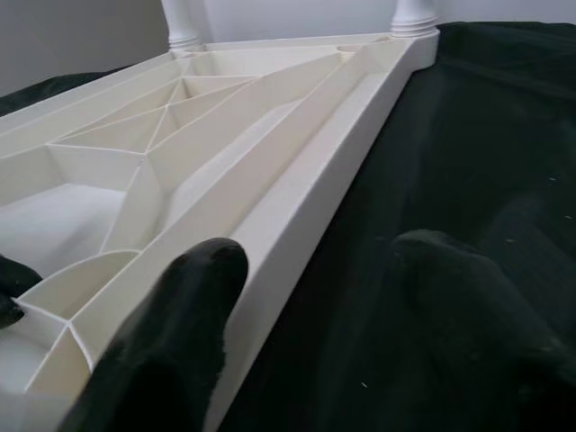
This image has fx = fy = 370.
Operator: Who is nearer to the camera, pixel (127, 77) or pixel (333, 397)?
Robot: Pixel (333, 397).
Operator: Checking: how far is pixel (273, 326) from my camera right now? A rough figure will do.
Robot: 132 mm.
Operator: Which one's further back, pixel (346, 375) or pixel (407, 50)?
Robot: Pixel (407, 50).
Operator: I'd like the distance from the camera to pixel (73, 146). A rough figure will do.
Robot: 239 mm.
Operator: depth from camera for pixel (467, 281)
A rough figure will do.
Robot: 70 mm.
Operator: Distance between pixel (467, 281) and pixel (407, 50) please
A rough figure will do.
Robot: 319 mm.
